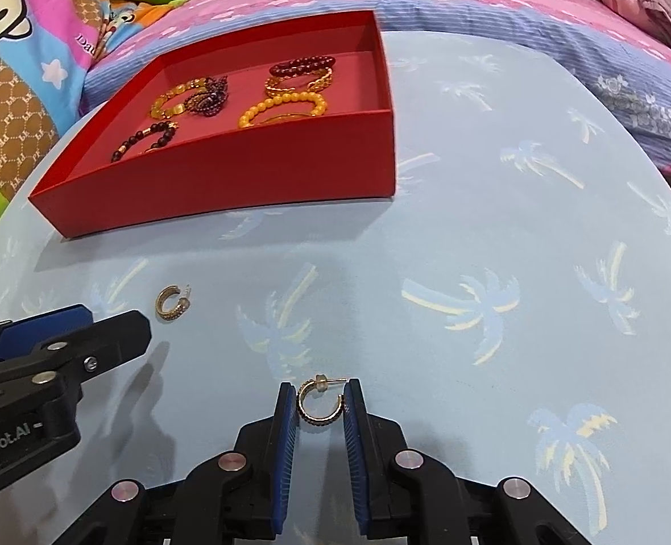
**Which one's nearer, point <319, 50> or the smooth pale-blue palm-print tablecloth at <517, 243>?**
The smooth pale-blue palm-print tablecloth at <517, 243>.

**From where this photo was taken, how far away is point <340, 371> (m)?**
0.131 m.

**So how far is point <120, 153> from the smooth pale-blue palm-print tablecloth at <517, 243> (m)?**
0.310 m.

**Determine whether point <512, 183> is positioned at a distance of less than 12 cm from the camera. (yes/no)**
No.

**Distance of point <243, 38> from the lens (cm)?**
30.2 cm.

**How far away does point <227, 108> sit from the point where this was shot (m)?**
0.274 m.

